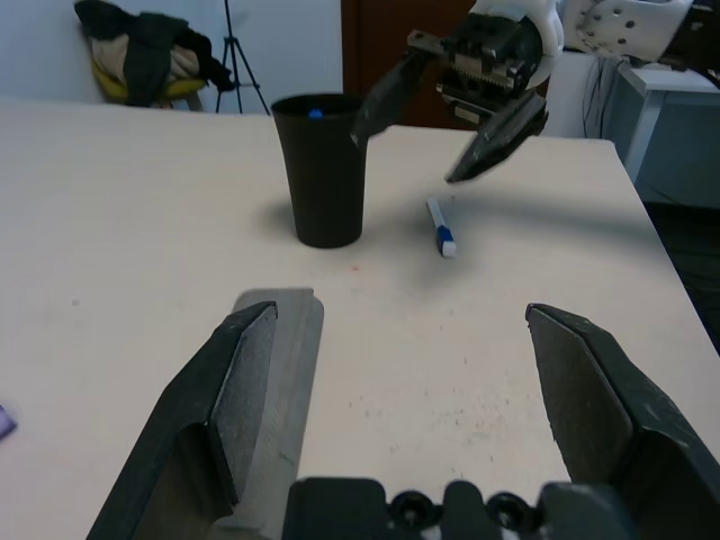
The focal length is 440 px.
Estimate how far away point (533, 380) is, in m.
0.25
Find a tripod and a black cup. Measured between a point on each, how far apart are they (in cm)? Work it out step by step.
Tripod: pixel (231, 42), depth ≈ 213.8 cm
Black cup: pixel (323, 160), depth ≈ 33.3 cm
Difference across the image ≈ 119.6 cm
Depth difference = 213.8 - 33.3 = 180.5 cm
Total distance = √(difference across the image² + depth difference²) = √(119.6² + 180.5²) = 216.5 cm
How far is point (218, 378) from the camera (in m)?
0.08
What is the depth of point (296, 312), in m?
0.27
